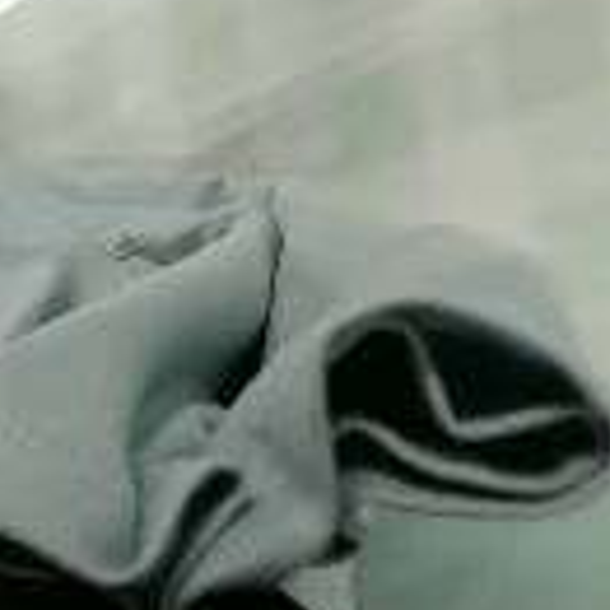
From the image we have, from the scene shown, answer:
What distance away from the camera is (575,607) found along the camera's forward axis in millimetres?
427

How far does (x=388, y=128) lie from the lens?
47.8 cm

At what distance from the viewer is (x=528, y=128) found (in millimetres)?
446

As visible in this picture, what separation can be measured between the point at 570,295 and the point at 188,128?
0.677ft

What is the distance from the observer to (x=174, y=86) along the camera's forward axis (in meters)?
0.538

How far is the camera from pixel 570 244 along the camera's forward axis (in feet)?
1.425

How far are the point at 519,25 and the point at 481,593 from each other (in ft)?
0.753

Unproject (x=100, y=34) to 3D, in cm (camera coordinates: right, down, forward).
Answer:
(-10.8, -14.3, 56.3)

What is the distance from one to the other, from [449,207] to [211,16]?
15.8 cm

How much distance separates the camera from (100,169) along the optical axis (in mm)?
558

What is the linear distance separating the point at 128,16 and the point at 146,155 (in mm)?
74

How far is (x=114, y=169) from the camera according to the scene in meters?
0.554

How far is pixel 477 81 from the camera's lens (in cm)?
45.9

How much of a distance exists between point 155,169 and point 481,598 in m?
0.259

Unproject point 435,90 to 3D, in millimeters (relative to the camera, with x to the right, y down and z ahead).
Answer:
(54, -90, 468)

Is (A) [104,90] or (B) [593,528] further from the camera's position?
(A) [104,90]

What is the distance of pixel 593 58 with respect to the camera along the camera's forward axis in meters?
0.434

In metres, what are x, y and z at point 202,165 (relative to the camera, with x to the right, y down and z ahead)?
(-0.050, -0.069, 0.528)

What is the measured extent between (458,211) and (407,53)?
7.3cm
